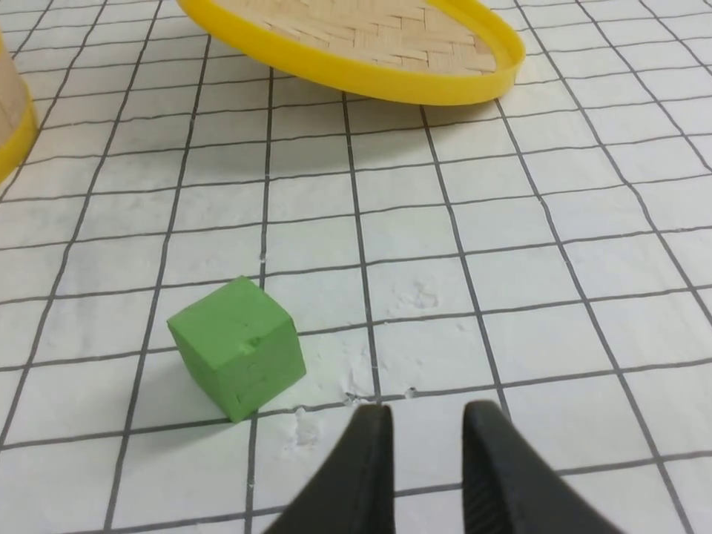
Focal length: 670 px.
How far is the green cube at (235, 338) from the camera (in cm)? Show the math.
Actual size ≈ 4.6 cm
Endpoints: (206, 296), (275, 396)
Size in pixels = √((275 − 206)² + (396 − 296)²) = 121 px
Distance from the camera = focal length × actual size / size in pixels = 670 × 4.6 / 121 = 25.5 cm
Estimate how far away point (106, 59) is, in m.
0.486
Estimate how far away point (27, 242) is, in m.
0.340
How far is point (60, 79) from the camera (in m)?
0.468
